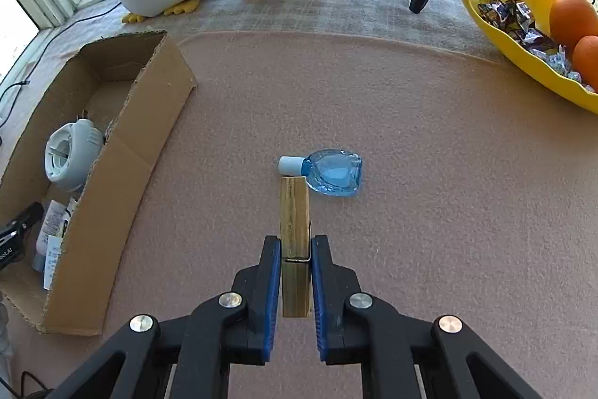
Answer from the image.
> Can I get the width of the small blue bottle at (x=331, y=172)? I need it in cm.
2.8 centimetres
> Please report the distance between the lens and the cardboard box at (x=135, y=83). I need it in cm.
18.1 centimetres
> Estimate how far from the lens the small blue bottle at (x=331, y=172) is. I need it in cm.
18.4 centimetres
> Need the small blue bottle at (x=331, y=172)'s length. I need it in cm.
5.5 centimetres
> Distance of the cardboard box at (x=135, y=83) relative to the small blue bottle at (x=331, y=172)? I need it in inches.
6.0 inches
